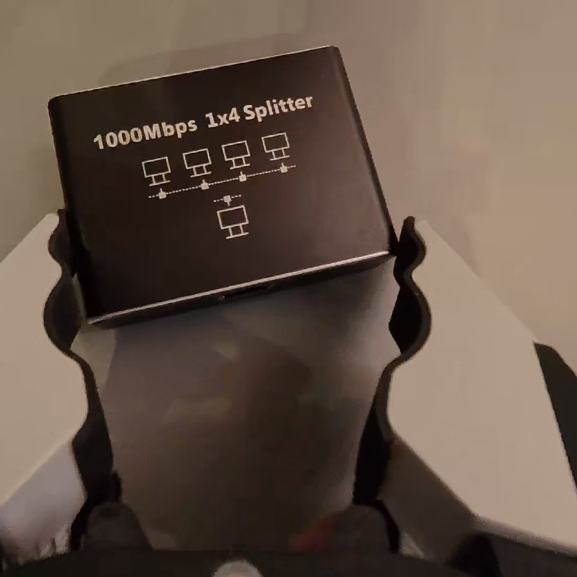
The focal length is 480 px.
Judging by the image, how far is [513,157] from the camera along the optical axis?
0.170m

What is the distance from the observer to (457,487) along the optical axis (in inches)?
2.68

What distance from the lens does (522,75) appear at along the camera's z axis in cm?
17.6

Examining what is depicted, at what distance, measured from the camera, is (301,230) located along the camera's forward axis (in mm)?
125

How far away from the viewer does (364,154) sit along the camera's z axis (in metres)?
0.131

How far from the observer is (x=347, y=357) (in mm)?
151

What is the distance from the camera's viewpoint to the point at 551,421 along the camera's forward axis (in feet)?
0.259

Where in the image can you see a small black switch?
[221,185]

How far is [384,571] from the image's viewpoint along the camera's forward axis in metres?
0.055
